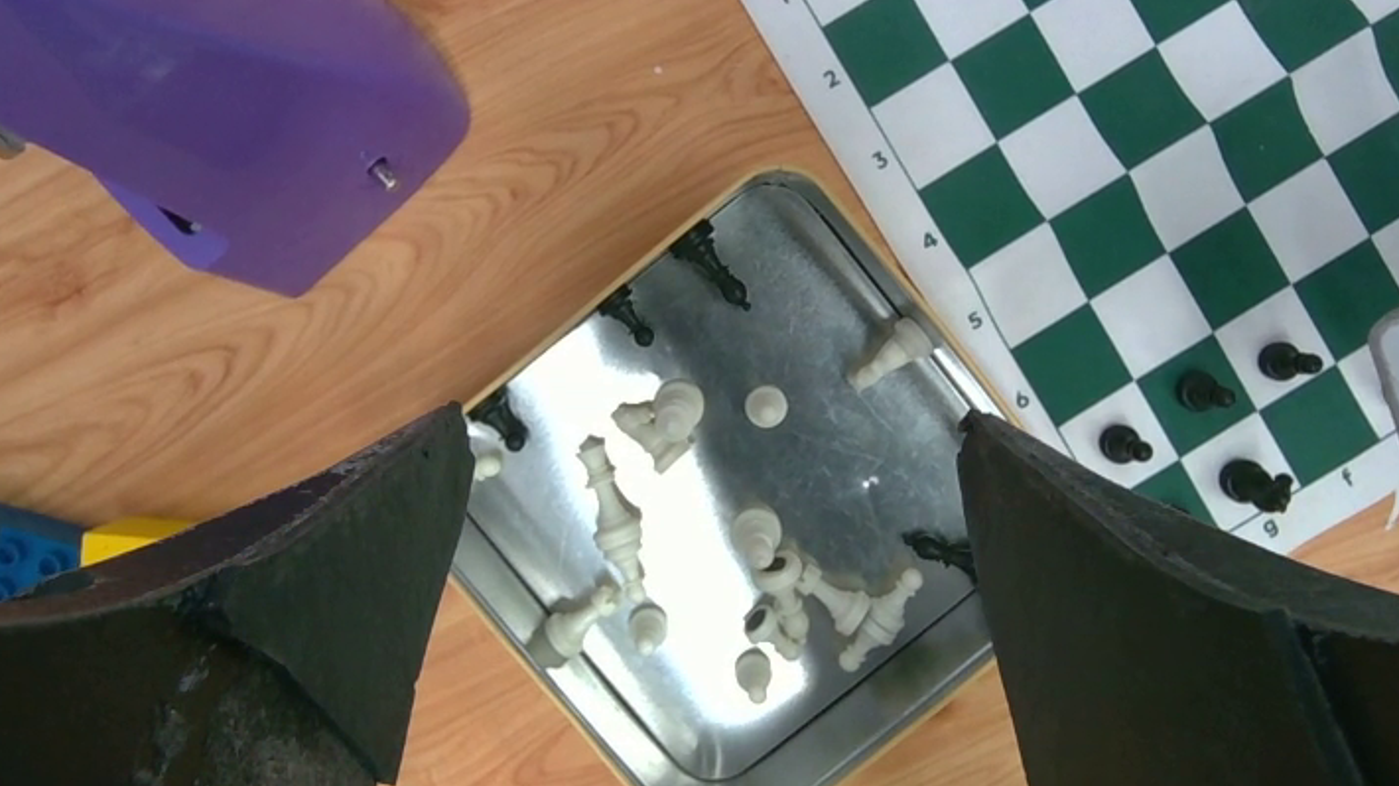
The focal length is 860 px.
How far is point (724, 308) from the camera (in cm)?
33.4
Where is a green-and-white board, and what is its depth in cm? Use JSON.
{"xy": [1163, 62], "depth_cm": 33.5}
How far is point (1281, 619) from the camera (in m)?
0.066
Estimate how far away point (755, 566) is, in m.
0.321
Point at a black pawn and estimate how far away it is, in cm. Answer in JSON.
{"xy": [1283, 363], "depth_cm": 33.3}
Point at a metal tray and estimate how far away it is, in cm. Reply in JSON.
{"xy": [850, 467], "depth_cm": 33.7}
